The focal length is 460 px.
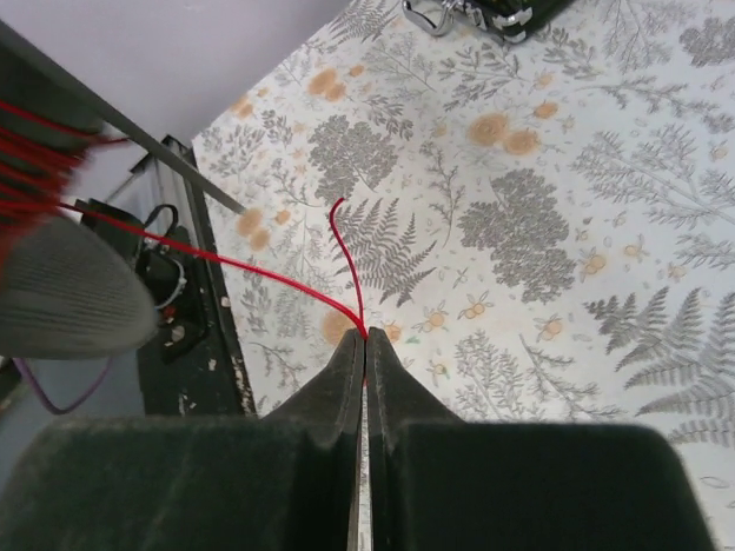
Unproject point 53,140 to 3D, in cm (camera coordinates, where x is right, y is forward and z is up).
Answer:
(-9.9, 14.5, 4.3)

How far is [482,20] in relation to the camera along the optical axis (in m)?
0.488

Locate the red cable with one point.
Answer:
(229,260)

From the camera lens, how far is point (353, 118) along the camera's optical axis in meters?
0.562

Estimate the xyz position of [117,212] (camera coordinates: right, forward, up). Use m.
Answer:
(-0.272, 0.502, 0.068)

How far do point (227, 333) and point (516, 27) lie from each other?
44.1cm

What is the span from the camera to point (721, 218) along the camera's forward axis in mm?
316

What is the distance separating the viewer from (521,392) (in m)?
0.334

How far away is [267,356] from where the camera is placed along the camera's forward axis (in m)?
0.469

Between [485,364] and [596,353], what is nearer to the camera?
[596,353]

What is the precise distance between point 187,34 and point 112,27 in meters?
0.098

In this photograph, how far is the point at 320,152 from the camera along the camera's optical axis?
0.566 meters

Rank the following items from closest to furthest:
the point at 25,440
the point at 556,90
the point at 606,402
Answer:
the point at 606,402, the point at 556,90, the point at 25,440

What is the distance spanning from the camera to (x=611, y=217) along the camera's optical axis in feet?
1.164

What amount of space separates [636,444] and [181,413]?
0.531m

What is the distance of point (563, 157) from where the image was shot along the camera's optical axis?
1.305 ft

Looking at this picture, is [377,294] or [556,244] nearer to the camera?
[556,244]

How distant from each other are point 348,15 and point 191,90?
274 mm
